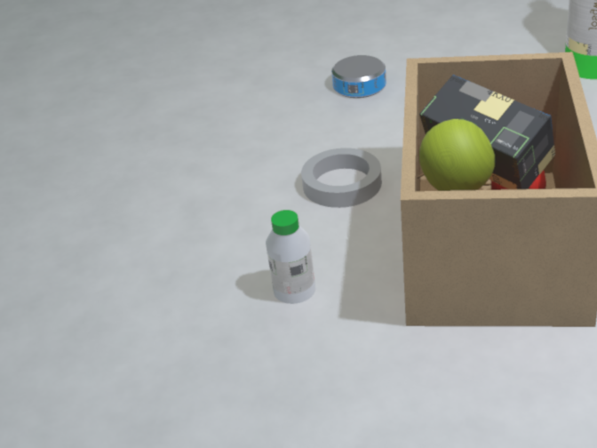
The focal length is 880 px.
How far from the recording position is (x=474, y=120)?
96.1cm

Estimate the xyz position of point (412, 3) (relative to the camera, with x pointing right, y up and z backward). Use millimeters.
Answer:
(213, 411, -1634)

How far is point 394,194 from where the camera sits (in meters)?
1.156

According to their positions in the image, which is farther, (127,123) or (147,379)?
(127,123)

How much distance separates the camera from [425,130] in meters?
1.011

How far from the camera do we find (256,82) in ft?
4.748

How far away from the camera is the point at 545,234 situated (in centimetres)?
86.0

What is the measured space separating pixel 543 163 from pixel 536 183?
0.073 m

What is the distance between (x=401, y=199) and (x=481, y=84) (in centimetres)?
30.2

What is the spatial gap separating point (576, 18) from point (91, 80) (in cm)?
79.8

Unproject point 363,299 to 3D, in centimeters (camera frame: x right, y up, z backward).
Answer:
(7.4, -8.5, -100.0)

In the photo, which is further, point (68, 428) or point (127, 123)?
point (127, 123)

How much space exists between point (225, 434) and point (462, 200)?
325 millimetres

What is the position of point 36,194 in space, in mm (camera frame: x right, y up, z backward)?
(-368, 42, -1246)

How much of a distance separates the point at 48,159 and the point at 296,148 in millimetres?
373

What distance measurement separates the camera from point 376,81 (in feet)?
4.451

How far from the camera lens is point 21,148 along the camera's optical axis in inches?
53.24

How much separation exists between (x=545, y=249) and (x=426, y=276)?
0.123m

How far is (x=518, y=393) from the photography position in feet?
2.840

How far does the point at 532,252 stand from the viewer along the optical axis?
87.5 centimetres
